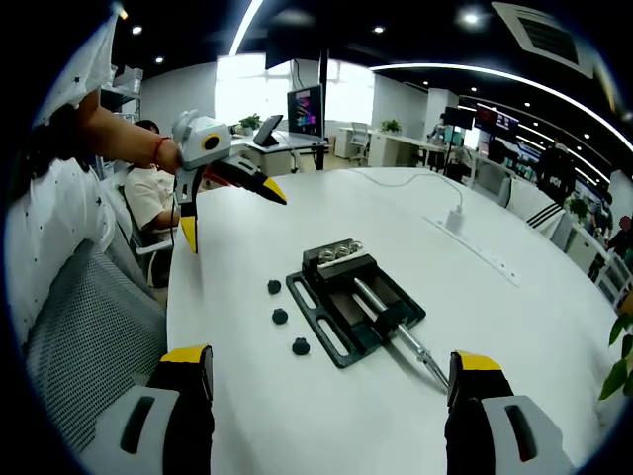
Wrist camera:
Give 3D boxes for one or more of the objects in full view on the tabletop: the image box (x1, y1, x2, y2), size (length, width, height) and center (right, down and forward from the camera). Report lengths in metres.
1. black knob: [292, 337, 310, 355], [0.015, 0.013, 0.015], [-0.018, 0.115, 0.196] m

